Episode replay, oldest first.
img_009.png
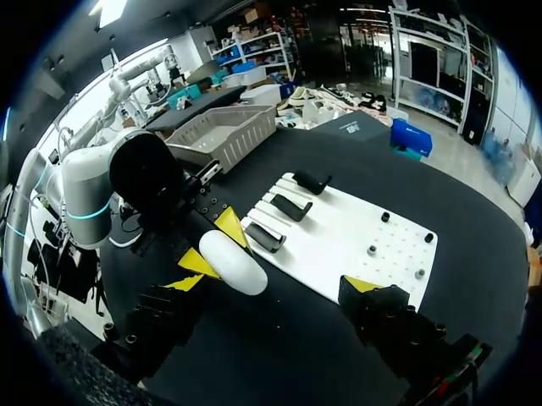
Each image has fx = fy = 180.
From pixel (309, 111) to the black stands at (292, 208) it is 31 inches.
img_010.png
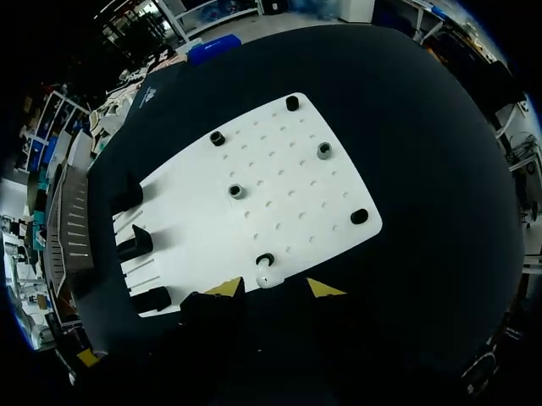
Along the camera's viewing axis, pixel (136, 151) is 8 inches out.
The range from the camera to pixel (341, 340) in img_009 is 6 inches.
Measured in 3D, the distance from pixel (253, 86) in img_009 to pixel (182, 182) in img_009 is 103 inches.
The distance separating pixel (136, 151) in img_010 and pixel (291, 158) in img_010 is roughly 9 inches.
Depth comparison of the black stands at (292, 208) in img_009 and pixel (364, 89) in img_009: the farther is pixel (364, 89) in img_009.
